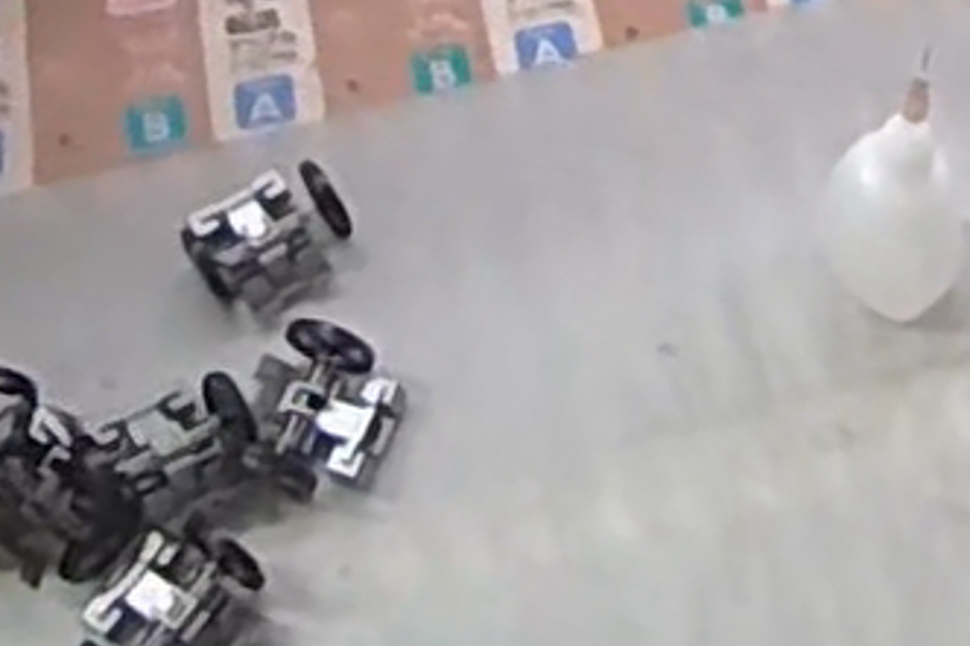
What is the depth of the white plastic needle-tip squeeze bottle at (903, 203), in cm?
53.1
